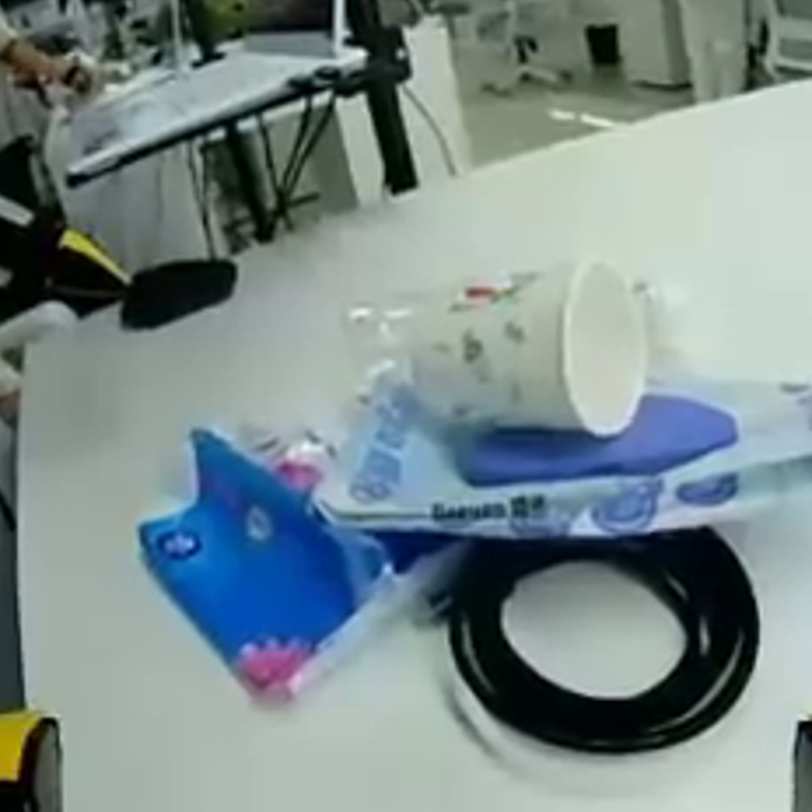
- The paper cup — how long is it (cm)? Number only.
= 9.9
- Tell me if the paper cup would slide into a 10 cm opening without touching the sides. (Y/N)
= Y
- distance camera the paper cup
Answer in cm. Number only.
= 26.7
